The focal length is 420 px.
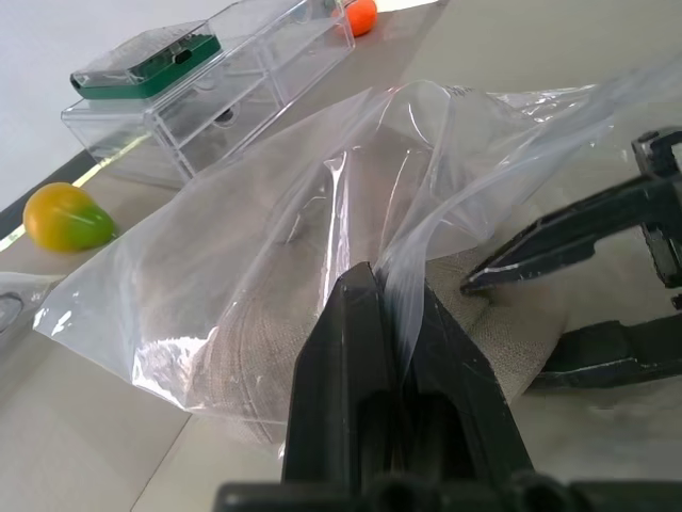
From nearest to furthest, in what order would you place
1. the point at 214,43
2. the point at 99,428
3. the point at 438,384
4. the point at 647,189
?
the point at 438,384
the point at 647,189
the point at 99,428
the point at 214,43

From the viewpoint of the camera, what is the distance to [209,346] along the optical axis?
0.459 ft

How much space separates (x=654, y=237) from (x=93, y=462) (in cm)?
25.6

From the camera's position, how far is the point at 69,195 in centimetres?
35.6

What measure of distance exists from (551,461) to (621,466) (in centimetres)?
2.2

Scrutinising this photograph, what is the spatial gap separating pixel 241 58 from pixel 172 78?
0.067 metres

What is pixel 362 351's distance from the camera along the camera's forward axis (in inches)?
2.53

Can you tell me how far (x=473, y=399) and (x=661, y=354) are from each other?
0.115 metres

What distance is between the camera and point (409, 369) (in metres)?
0.064

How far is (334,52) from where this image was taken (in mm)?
491

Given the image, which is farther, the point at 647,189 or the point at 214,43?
the point at 214,43

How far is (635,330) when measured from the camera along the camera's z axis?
144 mm

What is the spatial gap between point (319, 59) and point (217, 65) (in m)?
0.141

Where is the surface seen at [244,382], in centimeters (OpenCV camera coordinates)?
(-2.9, 3.8, 12.8)

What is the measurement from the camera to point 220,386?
0.449 feet

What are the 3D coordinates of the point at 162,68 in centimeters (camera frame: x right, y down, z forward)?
(-15.4, -16.5, 36.2)

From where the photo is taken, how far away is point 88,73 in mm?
391

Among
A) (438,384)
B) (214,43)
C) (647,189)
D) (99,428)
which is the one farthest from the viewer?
(214,43)

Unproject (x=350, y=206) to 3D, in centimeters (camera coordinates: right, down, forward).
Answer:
(0.3, -1.6, 13.0)

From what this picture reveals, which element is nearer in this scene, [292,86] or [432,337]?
[432,337]

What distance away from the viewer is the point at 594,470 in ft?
0.475
